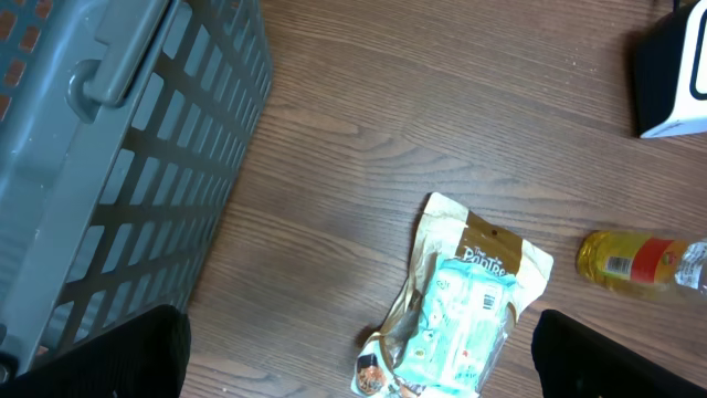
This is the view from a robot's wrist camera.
In a left-to-right scan of the image, is the grey basket located at (x=74, y=203) met after or before the midpoint?
(1) after (2) before
-> 2
If I push the grey basket located at (x=74, y=203) from its right side, will it move away from the centre or toward the centre of the photo?
(1) toward the centre (2) away from the centre
-> 2
